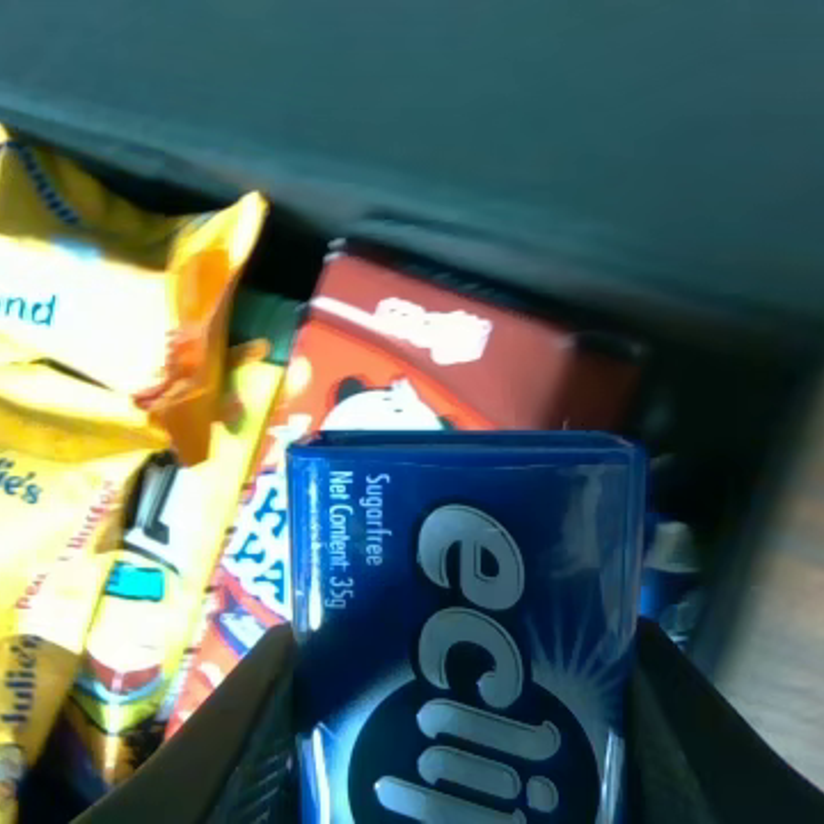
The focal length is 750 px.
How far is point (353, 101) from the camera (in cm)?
12.8
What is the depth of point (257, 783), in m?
0.076
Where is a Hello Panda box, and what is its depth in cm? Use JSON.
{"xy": [420, 358], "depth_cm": 15.1}
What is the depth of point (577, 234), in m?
0.107
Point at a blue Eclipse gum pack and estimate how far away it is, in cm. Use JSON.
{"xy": [465, 529], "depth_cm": 7.3}
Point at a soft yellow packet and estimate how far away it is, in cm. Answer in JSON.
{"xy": [149, 609], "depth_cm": 18.4}
